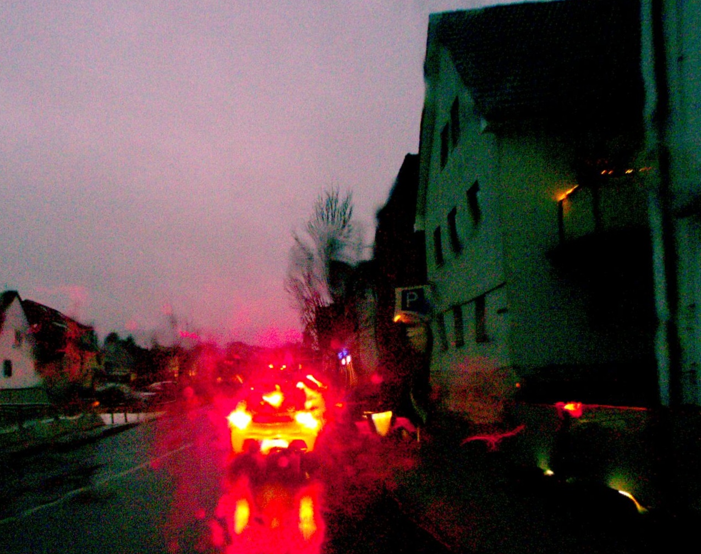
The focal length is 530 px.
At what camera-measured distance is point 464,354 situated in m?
16.5

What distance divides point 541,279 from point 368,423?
16.5ft

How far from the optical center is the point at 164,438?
14.3 metres

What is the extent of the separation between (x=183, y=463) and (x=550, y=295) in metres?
8.87

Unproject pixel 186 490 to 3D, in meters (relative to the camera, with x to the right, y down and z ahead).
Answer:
(-2.39, 3.06, 7.18)

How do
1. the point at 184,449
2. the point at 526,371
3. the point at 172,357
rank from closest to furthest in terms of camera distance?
the point at 184,449
the point at 526,371
the point at 172,357

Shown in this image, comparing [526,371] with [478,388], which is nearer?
[526,371]

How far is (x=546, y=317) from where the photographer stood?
1297 centimetres

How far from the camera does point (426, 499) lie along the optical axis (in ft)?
21.5

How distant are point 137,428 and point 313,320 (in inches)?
304

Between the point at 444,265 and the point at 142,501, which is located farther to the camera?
the point at 444,265

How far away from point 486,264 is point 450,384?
5.22 metres

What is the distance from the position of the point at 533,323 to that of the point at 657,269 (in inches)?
189

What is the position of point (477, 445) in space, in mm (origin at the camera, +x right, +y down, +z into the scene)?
(2594, 3470, 11247)

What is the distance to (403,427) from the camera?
13110 millimetres

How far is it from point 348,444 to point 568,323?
5.58m

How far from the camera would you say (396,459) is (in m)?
9.74

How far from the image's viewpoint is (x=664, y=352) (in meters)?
8.02

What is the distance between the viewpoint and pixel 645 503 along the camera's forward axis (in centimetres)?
501

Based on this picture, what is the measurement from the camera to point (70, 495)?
671cm

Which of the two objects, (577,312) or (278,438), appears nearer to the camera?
(278,438)

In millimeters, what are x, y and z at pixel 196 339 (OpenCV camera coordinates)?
(-12027, 4702, 40358)

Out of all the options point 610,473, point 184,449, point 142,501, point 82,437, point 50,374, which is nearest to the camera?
point 610,473
